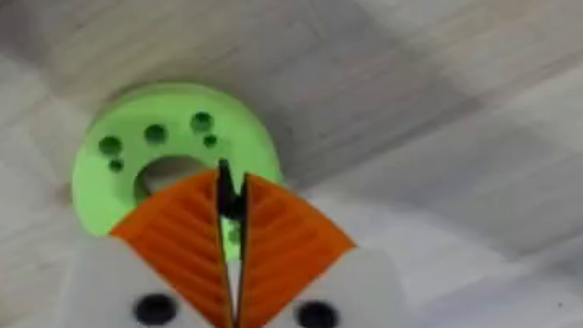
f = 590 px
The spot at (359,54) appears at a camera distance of 0.248m.
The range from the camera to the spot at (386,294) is 0.130m.
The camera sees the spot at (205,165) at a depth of 0.239m.
